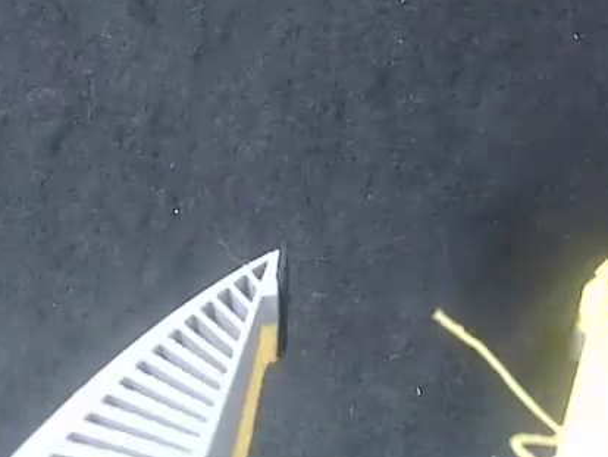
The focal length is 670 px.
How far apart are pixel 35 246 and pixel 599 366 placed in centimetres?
16.7

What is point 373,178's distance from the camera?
0.624 feet

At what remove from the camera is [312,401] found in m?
0.190

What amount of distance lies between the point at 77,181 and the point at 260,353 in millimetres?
114

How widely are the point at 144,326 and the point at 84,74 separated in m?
0.079

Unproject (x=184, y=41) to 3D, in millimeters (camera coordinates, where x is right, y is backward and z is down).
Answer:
(-36, -203, -57)

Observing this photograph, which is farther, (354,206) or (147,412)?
(354,206)

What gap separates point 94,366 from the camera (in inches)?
8.05

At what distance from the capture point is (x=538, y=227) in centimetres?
18.1

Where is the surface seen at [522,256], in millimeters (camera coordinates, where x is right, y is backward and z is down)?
(60, -181, 8)

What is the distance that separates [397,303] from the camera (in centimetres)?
18.7

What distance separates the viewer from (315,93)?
0.195m

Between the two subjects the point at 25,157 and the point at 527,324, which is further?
the point at 25,157

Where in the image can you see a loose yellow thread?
[494, 368]

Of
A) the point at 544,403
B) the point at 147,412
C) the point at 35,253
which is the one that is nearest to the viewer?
the point at 147,412

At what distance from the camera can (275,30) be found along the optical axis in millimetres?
197

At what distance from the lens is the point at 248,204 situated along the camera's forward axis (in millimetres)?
197

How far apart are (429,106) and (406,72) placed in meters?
0.012
